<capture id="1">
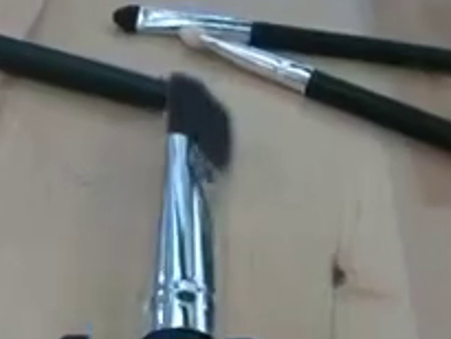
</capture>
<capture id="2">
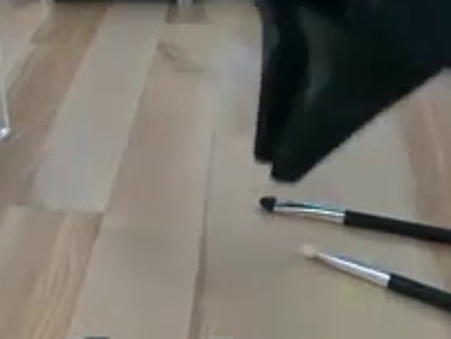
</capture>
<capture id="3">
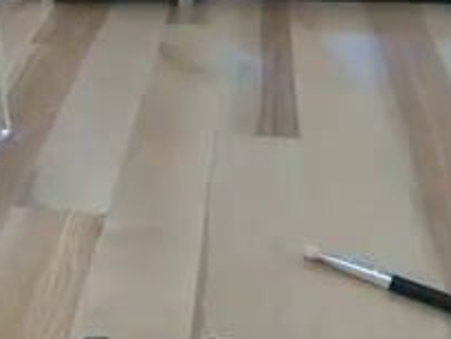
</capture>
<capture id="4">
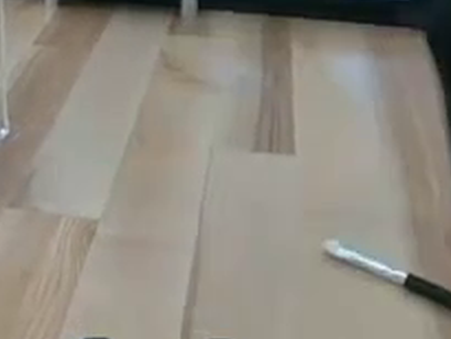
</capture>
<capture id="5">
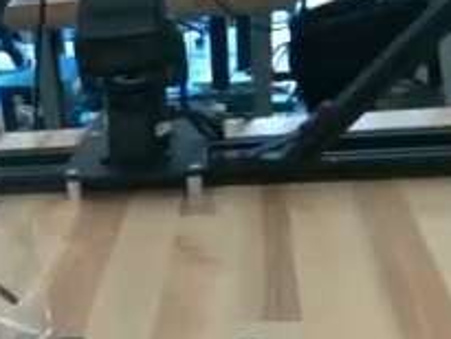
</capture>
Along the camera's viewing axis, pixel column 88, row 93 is 63 cm out.
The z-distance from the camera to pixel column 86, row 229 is 58 cm.
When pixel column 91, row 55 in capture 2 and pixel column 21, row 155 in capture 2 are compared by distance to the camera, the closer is pixel column 21, row 155 in capture 2.
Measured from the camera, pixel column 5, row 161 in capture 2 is 36 cm away.
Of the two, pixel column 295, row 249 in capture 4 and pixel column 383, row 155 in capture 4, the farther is pixel column 383, row 155 in capture 4.
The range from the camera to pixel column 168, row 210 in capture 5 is 61 cm.
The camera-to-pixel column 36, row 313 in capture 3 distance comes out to 26 cm.
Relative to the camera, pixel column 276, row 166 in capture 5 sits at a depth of 65 cm.
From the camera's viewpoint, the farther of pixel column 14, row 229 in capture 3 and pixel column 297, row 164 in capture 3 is pixel column 297, row 164 in capture 3.
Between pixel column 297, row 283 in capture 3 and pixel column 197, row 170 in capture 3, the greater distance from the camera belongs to pixel column 197, row 170 in capture 3.
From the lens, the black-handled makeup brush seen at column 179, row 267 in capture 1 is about 12 cm away.
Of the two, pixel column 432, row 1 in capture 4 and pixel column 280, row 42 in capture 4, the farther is pixel column 280, row 42 in capture 4.
